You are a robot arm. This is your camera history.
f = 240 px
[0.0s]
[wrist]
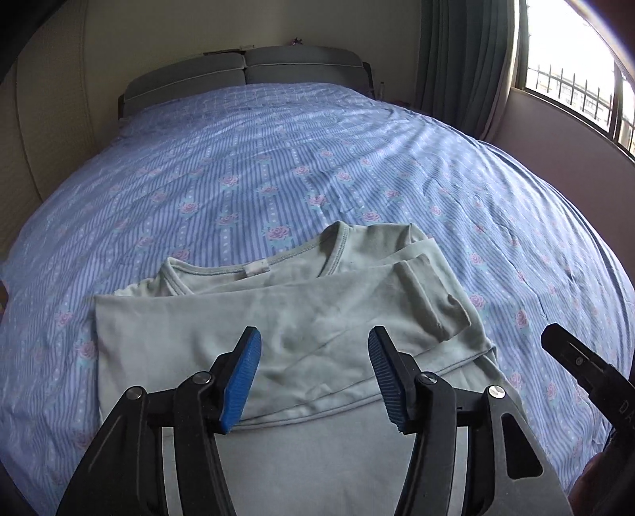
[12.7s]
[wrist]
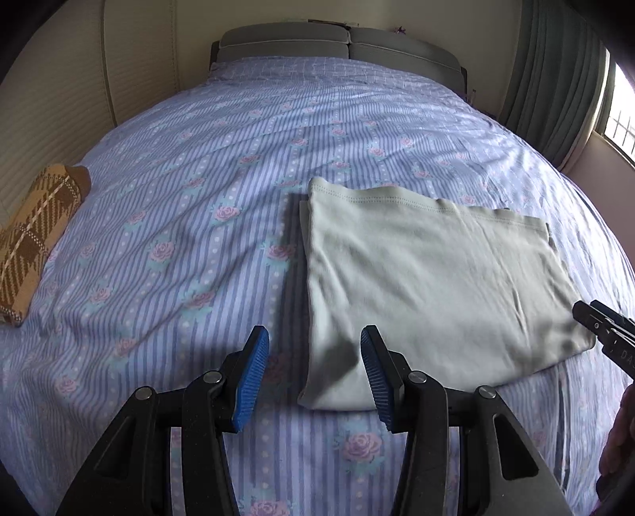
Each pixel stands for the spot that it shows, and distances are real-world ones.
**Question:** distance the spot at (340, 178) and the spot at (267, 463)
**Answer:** ~24.7 centimeters

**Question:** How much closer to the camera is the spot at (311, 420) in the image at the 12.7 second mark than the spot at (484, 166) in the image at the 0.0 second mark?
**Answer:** 33.1 centimeters

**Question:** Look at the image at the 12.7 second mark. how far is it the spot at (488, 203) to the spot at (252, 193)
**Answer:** ~27.9 centimeters

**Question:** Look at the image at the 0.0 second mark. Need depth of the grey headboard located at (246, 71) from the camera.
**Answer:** ~119.4 centimeters

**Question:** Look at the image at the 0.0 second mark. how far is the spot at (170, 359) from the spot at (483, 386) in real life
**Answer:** ~23.5 centimeters

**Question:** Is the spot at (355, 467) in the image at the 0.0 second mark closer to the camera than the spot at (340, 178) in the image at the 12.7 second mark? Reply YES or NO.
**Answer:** YES

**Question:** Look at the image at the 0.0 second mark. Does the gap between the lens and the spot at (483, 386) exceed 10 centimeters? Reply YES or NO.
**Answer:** YES

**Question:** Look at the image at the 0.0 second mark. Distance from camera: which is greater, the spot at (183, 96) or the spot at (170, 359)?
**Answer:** the spot at (183, 96)

